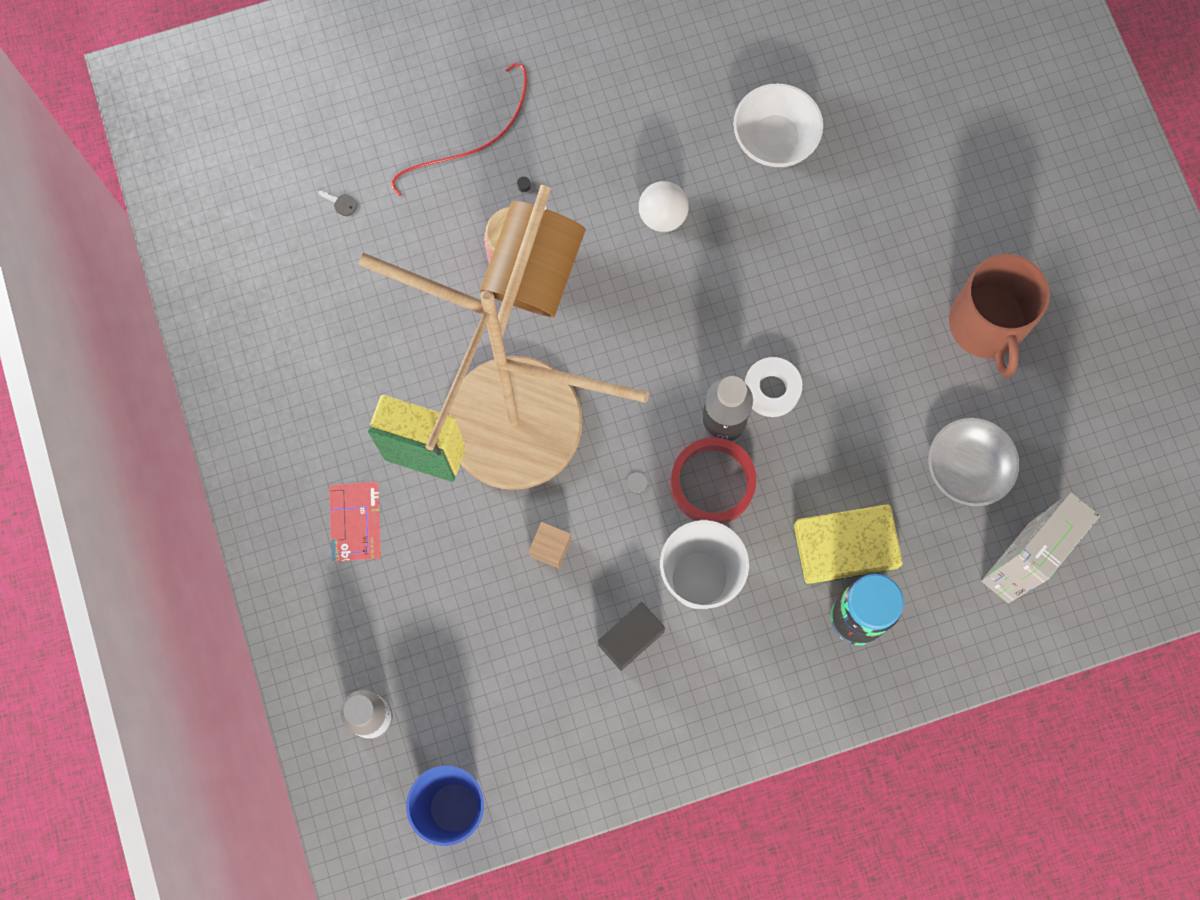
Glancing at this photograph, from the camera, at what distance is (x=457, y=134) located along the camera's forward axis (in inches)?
73.78

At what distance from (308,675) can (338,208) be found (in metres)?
0.537

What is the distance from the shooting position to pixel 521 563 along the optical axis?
175.2 centimetres

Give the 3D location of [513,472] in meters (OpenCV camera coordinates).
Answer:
(-0.095, 0.025, 1.762)

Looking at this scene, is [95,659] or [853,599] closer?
[95,659]

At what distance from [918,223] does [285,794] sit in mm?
1107

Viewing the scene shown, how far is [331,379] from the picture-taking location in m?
1.803

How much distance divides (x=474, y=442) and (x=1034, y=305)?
0.638 m

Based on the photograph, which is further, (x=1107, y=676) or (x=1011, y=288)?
(x=1107, y=676)

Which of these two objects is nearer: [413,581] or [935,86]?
[413,581]

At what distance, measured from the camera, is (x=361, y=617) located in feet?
5.702

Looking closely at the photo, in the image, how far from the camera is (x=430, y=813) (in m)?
1.678

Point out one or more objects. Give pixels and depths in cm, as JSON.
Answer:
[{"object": "cup", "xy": [445, 805], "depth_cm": 168.6}, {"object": "key", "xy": [342, 203], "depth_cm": 185.0}]

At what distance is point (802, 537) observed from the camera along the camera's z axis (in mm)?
1726

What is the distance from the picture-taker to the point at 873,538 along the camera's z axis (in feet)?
5.660

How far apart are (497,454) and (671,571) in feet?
0.761

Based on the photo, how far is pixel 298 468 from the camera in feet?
5.833

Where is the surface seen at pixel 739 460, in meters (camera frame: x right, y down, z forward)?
(0.154, 0.012, 1.767)
